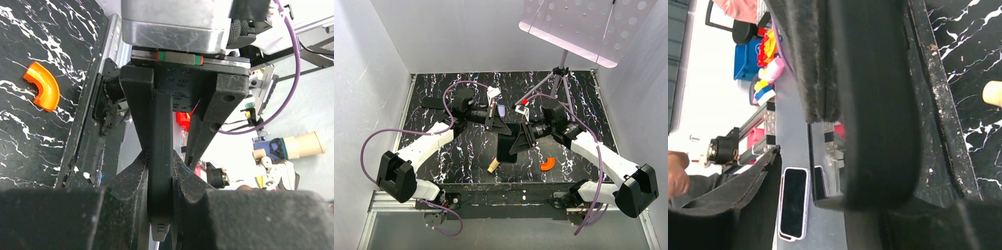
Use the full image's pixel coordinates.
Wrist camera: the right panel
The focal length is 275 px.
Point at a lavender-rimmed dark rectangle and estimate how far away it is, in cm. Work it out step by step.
Position in the image: (793, 204)
Opposite edges: (790, 241), (797, 167)
Size in the image = √((797 − 790)² + (241 − 167)²) = 74 px
Real size ≈ 16.3 cm
Distance from the camera = focal length × real size ÷ size in the image = 275 × 16.3 ÷ 74 = 60.6 cm
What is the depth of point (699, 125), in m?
2.156
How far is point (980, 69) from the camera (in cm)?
32.3
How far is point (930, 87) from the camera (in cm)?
38.4
